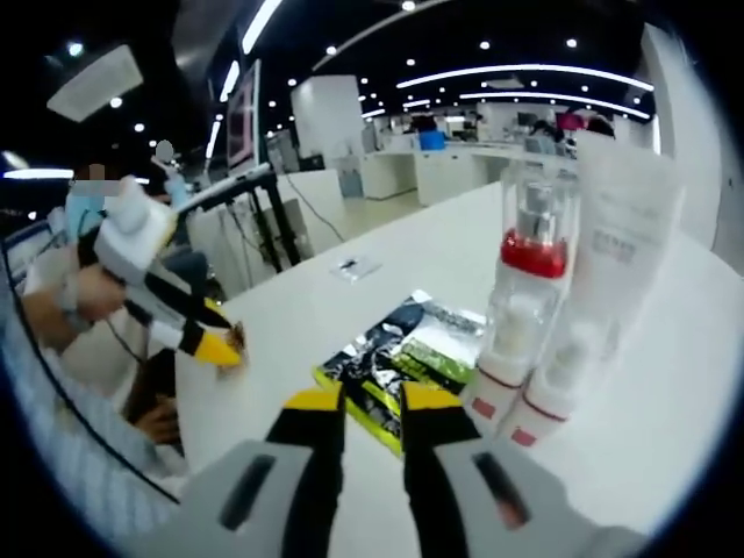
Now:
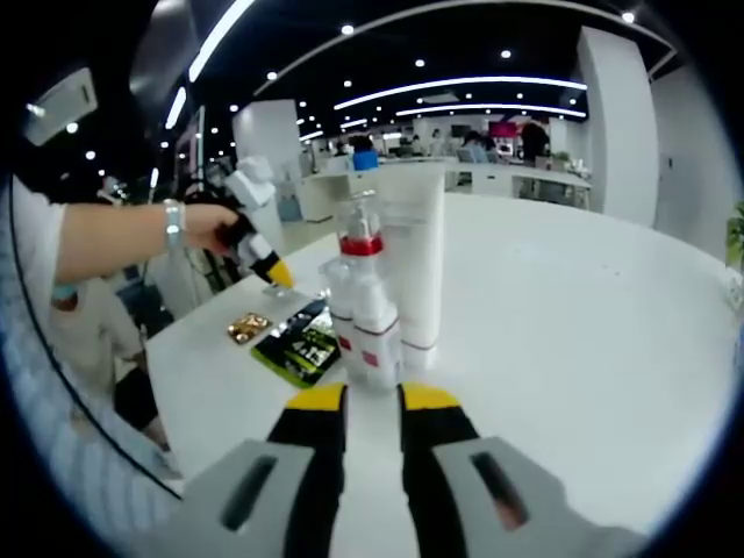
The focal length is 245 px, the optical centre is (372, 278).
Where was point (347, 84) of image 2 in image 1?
[409, 62]
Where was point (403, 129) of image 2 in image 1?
[467, 113]
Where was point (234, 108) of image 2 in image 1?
[292, 82]
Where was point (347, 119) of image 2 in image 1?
[409, 98]
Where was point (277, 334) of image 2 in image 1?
[352, 352]
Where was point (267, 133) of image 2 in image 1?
[328, 108]
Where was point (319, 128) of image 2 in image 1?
[381, 106]
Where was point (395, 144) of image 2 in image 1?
[459, 128]
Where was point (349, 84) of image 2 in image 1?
[412, 62]
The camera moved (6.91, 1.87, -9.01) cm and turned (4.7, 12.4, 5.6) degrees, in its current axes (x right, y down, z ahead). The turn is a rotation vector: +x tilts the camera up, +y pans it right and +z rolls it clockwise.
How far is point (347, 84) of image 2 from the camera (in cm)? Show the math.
Same point in image 1: (409, 62)
Lens distortion: too large to triangulate
Estimated depth ~ 338.8 cm
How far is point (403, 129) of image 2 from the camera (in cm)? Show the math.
Same point in image 1: (467, 113)
Lens distortion: too large to triangulate
Estimated depth ~ 465.8 cm
